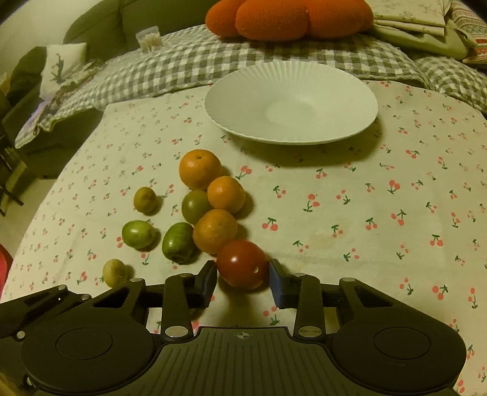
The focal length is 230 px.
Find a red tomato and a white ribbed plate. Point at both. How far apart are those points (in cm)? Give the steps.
Red tomato: at (243, 263), depth ≈ 14.3 cm
White ribbed plate: at (292, 79), depth ≈ 28.5 cm
Gap across the image ≈ 23.5 cm
Depth gap = 28.5 - 14.3 = 14.2 cm
Distance = √(gap across the image² + depth gap²) = √(23.5² + 14.2²) = 27.5 cm
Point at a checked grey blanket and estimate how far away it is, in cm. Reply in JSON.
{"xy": [189, 61], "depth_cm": 36.0}
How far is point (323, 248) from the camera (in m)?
0.164
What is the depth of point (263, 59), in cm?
32.4
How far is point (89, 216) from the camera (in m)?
0.243
